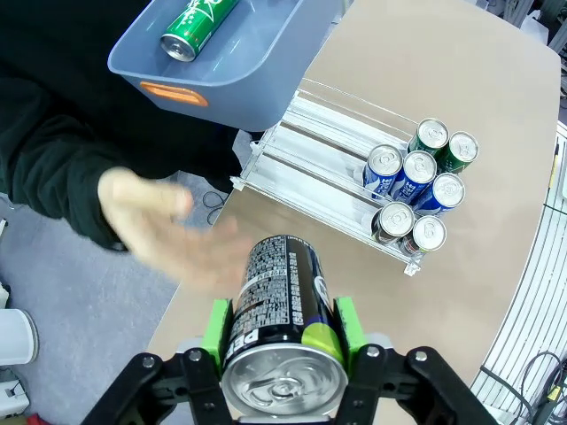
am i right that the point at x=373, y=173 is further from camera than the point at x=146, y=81 yes
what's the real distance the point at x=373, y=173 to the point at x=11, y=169 542 mm
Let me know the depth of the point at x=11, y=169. 335 mm
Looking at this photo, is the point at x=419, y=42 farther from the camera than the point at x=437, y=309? yes
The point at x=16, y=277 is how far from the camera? 1708 mm
